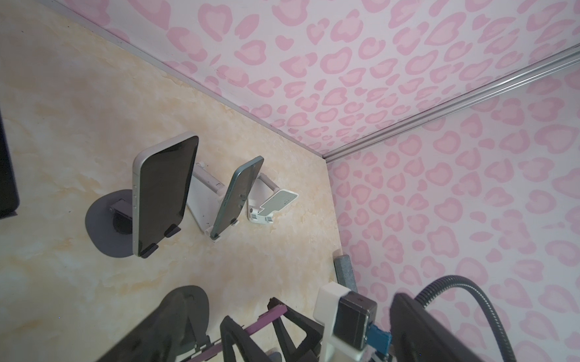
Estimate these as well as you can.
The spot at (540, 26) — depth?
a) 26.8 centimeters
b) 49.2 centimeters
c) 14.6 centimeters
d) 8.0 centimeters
b
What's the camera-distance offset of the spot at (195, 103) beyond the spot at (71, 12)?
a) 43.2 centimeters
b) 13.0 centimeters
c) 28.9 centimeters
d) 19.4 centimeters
b
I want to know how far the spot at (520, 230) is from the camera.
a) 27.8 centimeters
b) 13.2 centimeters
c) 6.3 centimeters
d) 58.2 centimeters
d
